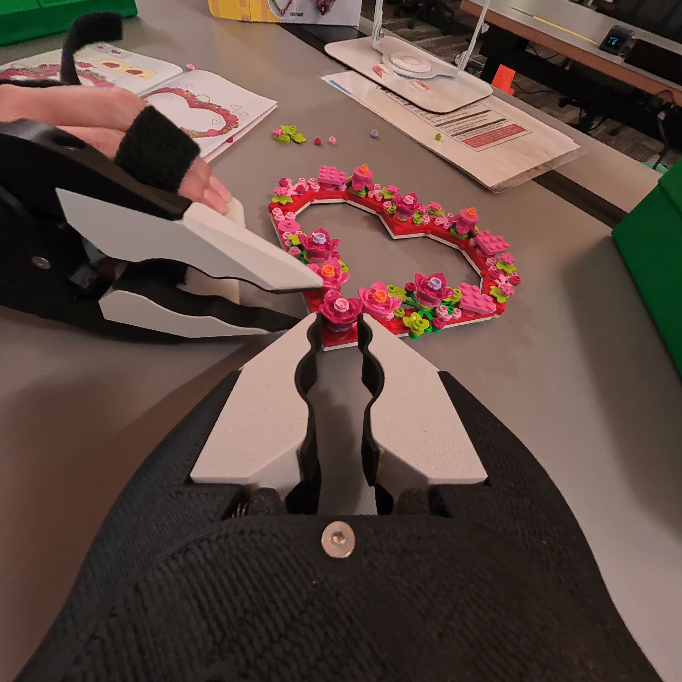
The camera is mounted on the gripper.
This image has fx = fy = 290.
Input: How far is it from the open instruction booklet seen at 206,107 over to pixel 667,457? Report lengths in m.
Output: around 0.482 m
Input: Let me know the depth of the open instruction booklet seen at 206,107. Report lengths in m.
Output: around 0.298 m
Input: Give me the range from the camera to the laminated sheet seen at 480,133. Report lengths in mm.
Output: around 357 mm
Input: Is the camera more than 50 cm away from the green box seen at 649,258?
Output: no
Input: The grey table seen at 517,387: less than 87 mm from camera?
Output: no
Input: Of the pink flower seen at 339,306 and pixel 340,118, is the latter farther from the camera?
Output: yes
